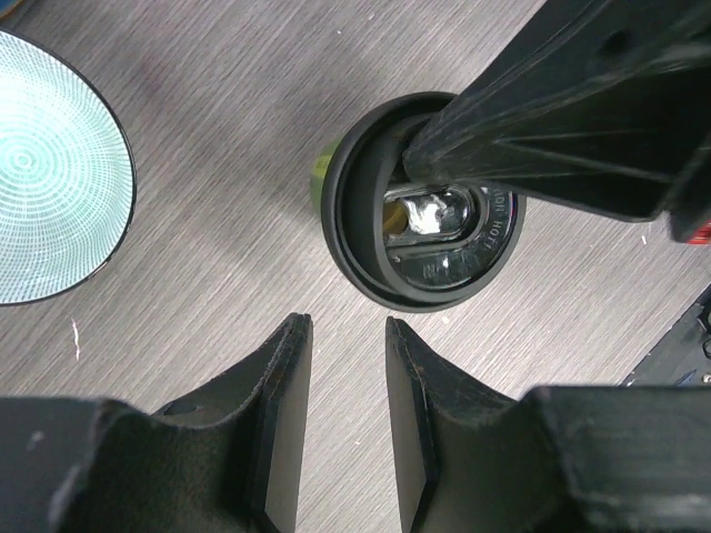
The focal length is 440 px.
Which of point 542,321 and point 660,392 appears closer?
point 660,392

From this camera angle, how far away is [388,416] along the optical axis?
0.33 metres

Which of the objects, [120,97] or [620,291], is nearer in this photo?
[120,97]

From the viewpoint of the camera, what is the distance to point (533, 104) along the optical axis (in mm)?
105

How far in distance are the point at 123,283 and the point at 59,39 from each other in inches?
5.09

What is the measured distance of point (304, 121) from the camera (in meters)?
0.26

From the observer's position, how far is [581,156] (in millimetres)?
121

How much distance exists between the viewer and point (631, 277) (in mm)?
366

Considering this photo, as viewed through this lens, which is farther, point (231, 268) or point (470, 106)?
point (231, 268)

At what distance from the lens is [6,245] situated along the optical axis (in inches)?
8.19

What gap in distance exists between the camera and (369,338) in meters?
0.31

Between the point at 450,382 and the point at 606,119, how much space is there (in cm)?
8.1

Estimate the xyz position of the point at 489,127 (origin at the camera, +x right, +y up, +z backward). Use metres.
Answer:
(0.037, 0.039, -0.120)

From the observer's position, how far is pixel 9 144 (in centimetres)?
20.9

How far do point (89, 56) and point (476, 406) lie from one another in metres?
0.25

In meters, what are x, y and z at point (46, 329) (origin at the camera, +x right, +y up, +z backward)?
(-0.178, -0.035, -0.248)

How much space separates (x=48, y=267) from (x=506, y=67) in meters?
0.21

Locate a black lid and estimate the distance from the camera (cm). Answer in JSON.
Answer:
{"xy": [422, 217], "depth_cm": 16.6}
